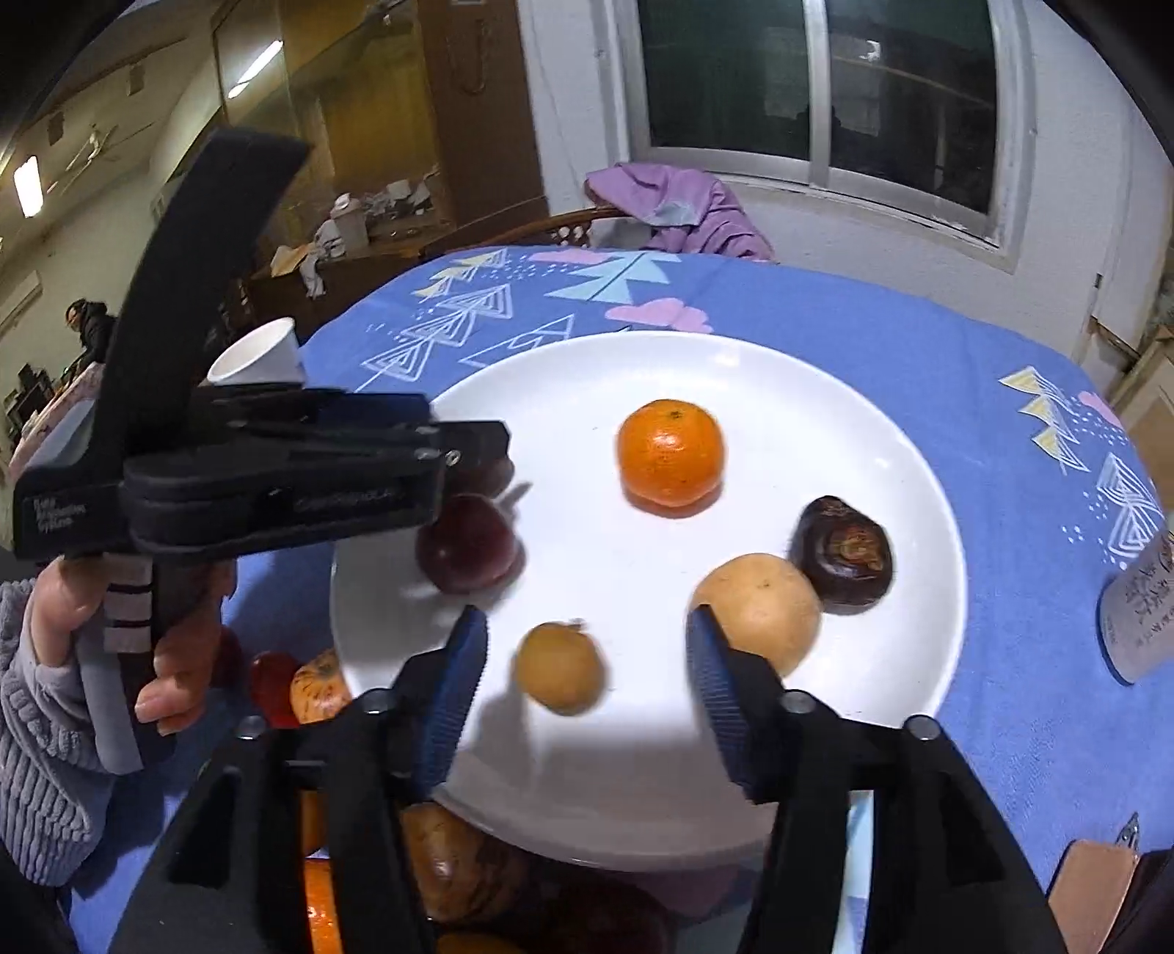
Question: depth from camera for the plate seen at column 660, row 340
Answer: 24.9 cm

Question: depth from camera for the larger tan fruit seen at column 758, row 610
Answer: 12.8 cm

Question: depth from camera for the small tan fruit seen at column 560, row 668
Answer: 12.9 cm

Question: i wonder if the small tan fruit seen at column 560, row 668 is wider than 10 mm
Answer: yes

